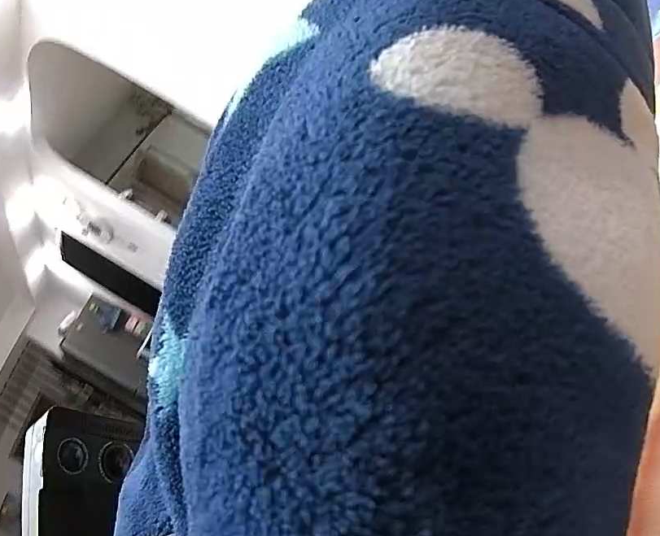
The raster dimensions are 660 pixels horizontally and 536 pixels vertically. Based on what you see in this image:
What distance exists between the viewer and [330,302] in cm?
6.7

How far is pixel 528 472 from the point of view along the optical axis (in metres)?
0.057

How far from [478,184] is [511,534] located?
48 mm

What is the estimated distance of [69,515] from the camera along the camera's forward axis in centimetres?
16.5

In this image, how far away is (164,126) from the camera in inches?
148.95

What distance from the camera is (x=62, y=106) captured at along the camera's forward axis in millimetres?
2665

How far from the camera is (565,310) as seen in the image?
0.065 meters

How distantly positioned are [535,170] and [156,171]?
4.023m

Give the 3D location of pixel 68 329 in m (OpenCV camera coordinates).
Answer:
(-2.379, 0.455, 4.107)

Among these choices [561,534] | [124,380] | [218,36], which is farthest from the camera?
[124,380]

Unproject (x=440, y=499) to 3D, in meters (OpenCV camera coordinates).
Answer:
(0.013, 0.028, 0.055)

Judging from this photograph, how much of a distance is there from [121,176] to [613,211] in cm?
386.2

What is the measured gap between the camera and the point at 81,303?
172.21 inches

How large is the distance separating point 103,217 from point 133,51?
61.87 inches

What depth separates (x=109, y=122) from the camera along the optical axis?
3.302 metres

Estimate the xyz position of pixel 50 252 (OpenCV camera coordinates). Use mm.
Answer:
(-2451, -243, 3936)

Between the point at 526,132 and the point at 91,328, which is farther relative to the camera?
the point at 91,328

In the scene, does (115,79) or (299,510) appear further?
(115,79)

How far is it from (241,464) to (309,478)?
12mm

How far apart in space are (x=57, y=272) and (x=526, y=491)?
16.168 ft

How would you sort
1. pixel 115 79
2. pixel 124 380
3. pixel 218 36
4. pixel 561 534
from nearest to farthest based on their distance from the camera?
pixel 561 534 → pixel 218 36 → pixel 115 79 → pixel 124 380

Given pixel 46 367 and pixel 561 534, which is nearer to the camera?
pixel 561 534

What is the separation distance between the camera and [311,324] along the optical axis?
0.067 metres
